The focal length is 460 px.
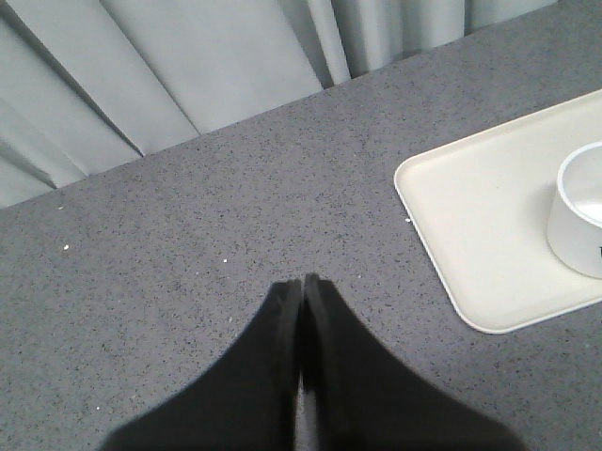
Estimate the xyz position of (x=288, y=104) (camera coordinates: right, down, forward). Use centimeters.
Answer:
(-1.9, -14.3, 66.3)

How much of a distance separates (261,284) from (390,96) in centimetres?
30.7

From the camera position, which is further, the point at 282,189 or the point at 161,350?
the point at 282,189

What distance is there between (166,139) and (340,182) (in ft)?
0.89

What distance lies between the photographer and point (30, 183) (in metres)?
0.67

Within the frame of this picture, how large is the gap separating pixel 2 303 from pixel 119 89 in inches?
12.04

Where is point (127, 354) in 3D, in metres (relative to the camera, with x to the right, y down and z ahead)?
(-0.185, 0.160, 0.495)

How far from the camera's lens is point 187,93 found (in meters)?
0.62

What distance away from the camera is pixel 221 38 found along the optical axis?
0.57m

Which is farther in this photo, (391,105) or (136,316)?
(391,105)

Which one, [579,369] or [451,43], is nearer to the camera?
[579,369]

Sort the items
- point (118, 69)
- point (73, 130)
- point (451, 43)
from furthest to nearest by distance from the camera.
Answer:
point (451, 43)
point (73, 130)
point (118, 69)

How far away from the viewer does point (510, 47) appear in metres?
0.61

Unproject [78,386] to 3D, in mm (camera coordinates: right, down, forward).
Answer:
(-234, 191, 487)

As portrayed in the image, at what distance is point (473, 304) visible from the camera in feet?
1.41

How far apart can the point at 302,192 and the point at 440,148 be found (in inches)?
6.64

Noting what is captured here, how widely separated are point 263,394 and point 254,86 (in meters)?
0.60

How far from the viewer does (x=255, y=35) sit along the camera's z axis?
0.58 meters

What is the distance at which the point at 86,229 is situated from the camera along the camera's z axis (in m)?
0.62

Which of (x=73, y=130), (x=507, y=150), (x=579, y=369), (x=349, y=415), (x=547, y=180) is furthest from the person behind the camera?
(x=73, y=130)

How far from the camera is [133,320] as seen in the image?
20.36 inches

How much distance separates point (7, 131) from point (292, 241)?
396mm

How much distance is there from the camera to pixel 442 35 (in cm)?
64.8
